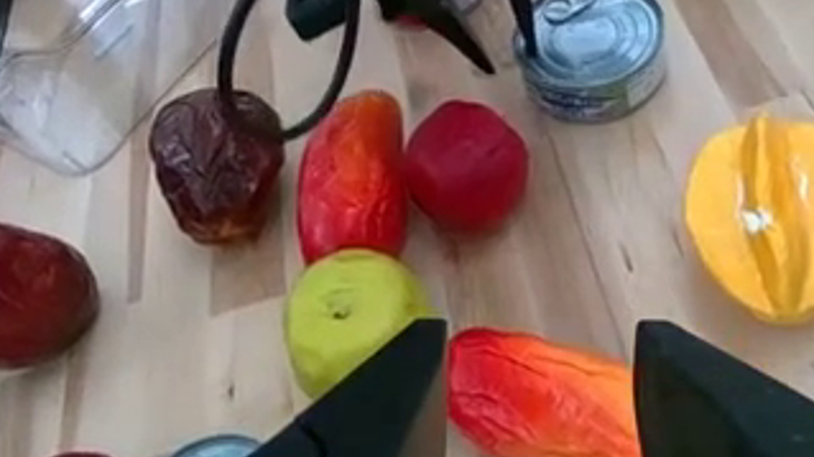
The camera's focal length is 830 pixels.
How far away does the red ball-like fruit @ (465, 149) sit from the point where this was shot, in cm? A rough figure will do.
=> 41
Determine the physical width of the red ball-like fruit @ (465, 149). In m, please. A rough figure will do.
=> 0.06
